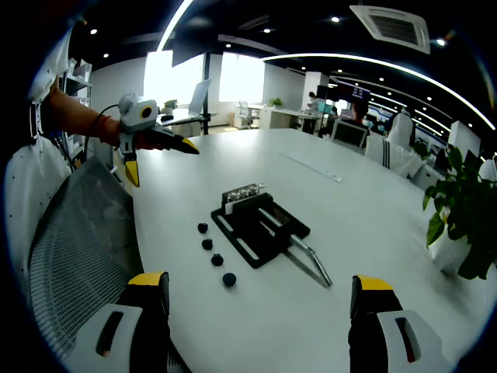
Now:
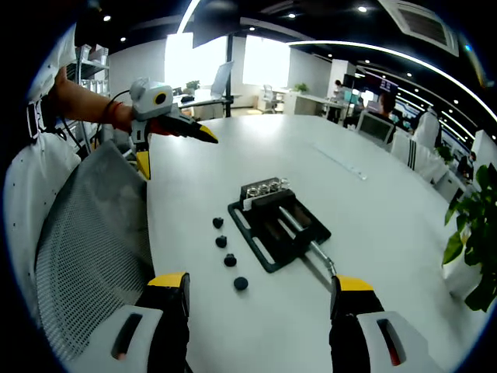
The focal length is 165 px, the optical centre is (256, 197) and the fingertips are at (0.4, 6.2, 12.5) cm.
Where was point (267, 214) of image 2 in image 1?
[248, 217]
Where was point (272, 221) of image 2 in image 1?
[253, 223]
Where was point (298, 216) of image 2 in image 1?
[277, 216]
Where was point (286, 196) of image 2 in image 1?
[264, 199]
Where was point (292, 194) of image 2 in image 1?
[270, 197]
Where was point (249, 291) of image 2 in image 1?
[238, 286]
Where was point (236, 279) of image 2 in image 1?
[225, 275]
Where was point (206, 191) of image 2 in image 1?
[190, 199]
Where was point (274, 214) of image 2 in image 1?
[255, 218]
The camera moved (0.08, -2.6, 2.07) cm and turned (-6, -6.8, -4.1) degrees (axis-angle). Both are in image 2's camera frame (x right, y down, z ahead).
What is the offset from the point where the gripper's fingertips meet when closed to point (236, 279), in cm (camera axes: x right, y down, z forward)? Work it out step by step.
In image 1: (225, 275)
Lens distortion: small
With the camera's turn undone = (225, 275) rotated by (6, 6.8, 4.1) degrees = (241, 252)
Shift in y = 252 - 279 = -27 px
Pixels from centre = 252 - 197 = 55 px
Depth = (focal length * move down - pixels from centre * move ahead) / shift = (165 * (-2.6) - 55 * 2.07) / (-27) = (-429 - 113.85) / (-27) = -542.85 / (-27) = 20.1 cm
Right of the camera ~ -2.6 cm
Down from the camera ~ 11.0 cm
Offset = (right, down, depth) - fingertips = (-2.6, 11.0, 20.1) - (0.4, 6.2, 12.5) = (-3.0, 4.8, 7.6) cm
If I closed now, would that point be between the fingertips? no
